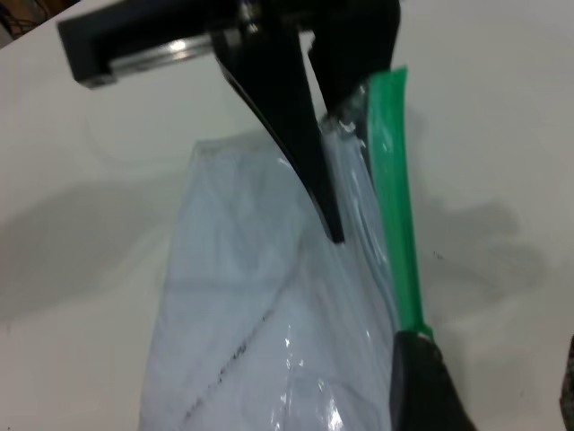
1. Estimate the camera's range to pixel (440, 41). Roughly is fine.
Pixel (440, 41) sits about 425 mm away.
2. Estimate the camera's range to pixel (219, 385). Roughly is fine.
Pixel (219, 385) sits about 319 mm away.
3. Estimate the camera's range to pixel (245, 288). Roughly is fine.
Pixel (245, 288) sits about 348 mm away.
